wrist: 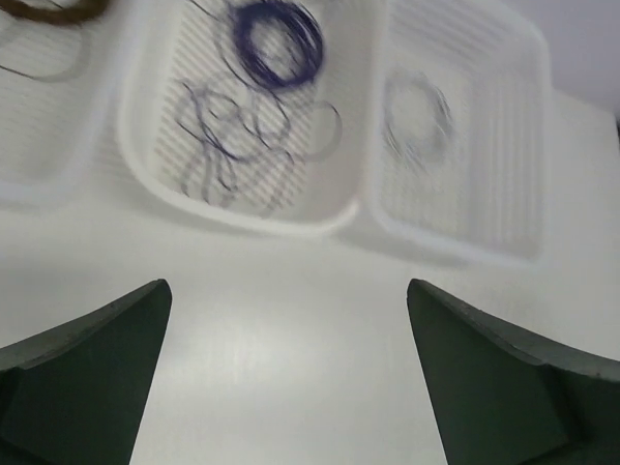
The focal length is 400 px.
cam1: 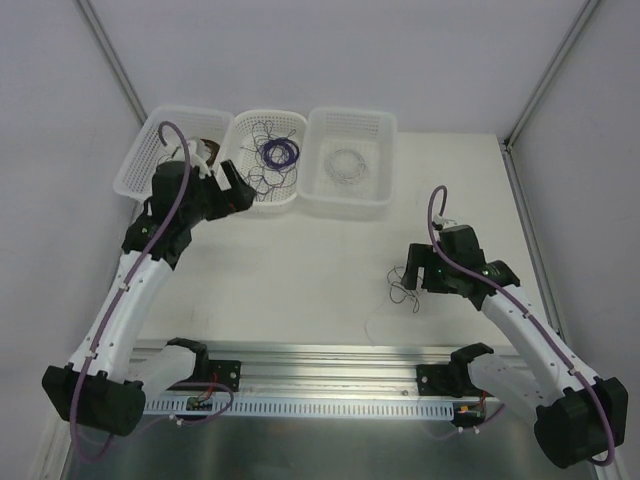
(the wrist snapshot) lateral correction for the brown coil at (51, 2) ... 22 centimeters to the left
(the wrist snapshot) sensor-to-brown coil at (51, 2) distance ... 40 centimeters
